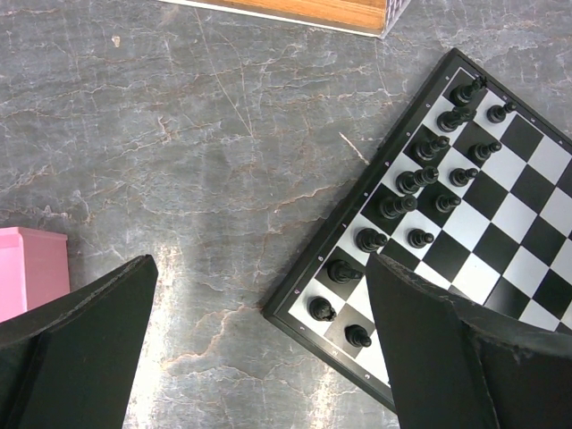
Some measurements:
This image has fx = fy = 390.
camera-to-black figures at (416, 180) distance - 0.312 metres
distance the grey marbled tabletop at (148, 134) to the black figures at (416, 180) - 0.217 metres
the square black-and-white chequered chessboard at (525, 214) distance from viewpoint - 0.335 metres
